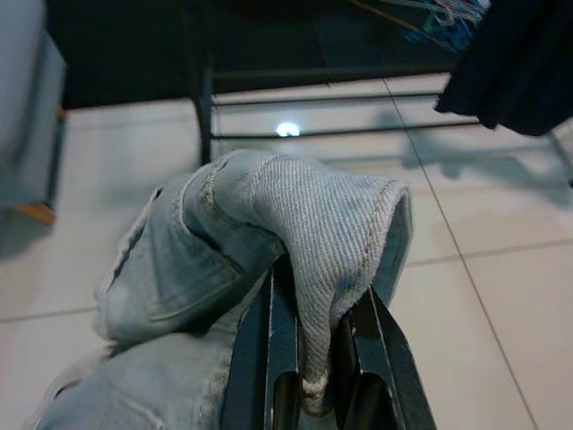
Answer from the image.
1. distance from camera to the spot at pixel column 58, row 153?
1.002 m
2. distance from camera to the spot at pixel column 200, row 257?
0.142 m
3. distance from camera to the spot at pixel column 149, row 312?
0.156 m
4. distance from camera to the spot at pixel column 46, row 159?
0.841 m
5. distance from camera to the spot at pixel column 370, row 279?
0.073 m
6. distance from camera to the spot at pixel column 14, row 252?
0.866 m
